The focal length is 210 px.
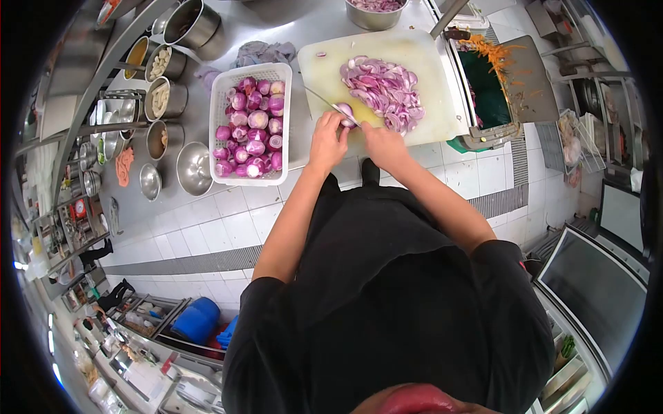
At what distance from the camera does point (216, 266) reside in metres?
1.847

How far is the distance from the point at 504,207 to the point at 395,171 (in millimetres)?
1752

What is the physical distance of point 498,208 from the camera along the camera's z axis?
148.4cm

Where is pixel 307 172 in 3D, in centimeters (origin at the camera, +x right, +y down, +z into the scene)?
(-6.0, -7.5, 45.3)

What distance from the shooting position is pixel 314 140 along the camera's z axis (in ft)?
1.516

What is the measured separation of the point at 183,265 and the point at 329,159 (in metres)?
2.441

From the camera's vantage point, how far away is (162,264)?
6.643 ft

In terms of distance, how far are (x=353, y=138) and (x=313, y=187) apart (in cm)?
18.7

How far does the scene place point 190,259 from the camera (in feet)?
6.245

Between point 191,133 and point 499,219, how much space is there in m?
2.193

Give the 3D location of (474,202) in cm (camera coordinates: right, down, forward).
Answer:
(115.4, -4.2, 147.8)

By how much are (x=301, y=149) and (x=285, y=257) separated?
0.324 m

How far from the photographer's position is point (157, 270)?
2.141 m

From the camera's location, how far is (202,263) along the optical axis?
1.884 metres

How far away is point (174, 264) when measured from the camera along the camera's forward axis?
194.6 cm

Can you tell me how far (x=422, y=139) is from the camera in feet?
1.706

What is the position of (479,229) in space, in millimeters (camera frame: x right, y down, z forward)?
(256, 40, 312)

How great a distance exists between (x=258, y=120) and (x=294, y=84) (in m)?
0.165
